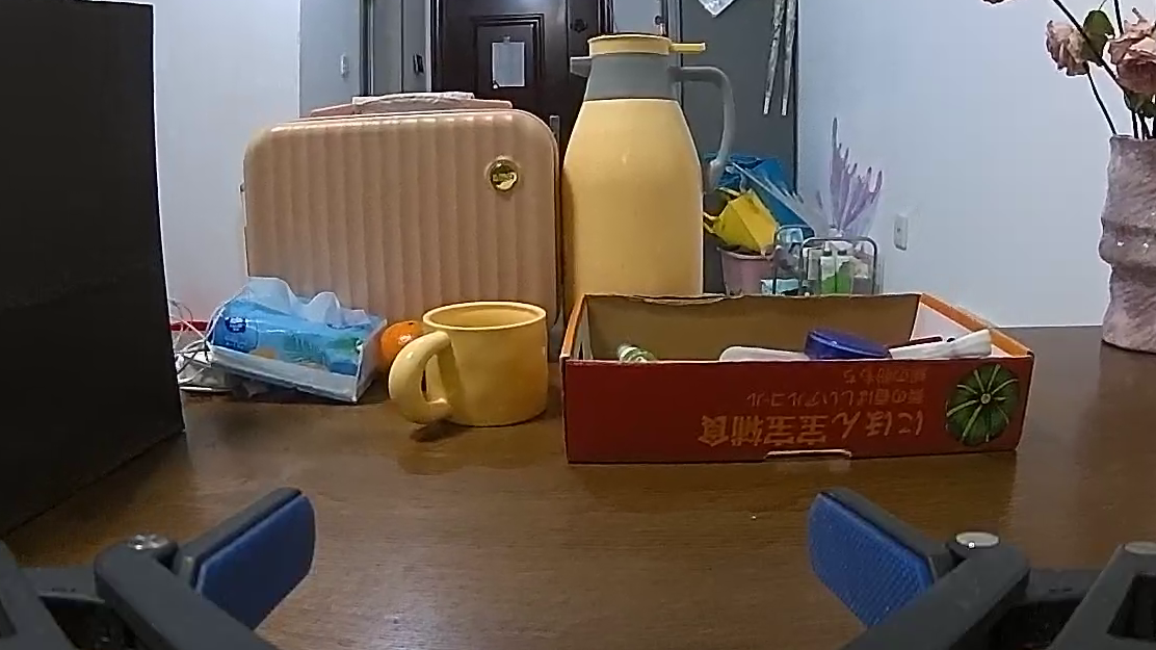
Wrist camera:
In a y-up frame laid over the photo, is the y component of the offset vector from the tissue pack toward the yellow thermos jug negative or positive?
positive

A speaker who always confuses left and right asks for 'the right one' of the yellow thermos jug and the tissue pack in this picture. Which do they actually want, the yellow thermos jug or the tissue pack?
the tissue pack

Is it wrong to say the tissue pack isn't to the right of the yellow thermos jug?
no

After mirroring the image left-to-right, is the orange cardboard box located at (794,421) on the right or left side?
left

